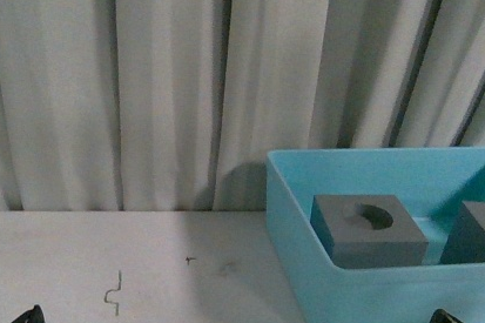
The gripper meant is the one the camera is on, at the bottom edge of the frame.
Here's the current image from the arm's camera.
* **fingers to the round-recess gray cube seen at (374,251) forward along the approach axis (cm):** 27.3
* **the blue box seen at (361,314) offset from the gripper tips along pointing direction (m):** 0.228
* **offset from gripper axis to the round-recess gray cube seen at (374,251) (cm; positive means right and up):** 16.4, -17.1
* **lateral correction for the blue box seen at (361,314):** right
